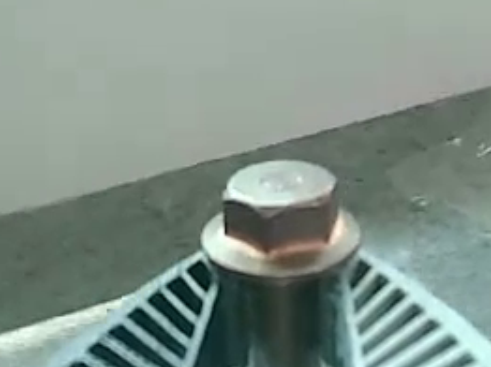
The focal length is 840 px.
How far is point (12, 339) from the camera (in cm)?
42.9
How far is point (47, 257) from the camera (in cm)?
48.3
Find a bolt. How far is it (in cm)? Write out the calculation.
Position in the image: (280, 203)
Endpoints: (222, 209), (338, 209)
Span in the image = 338 − 222 = 116 px
Physical span ≈ 1.7 cm
Depth = focal length × physical span ÷ span in the image = 840 × 1.7 ÷ 116 = 12.3 cm
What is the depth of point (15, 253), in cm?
48.6
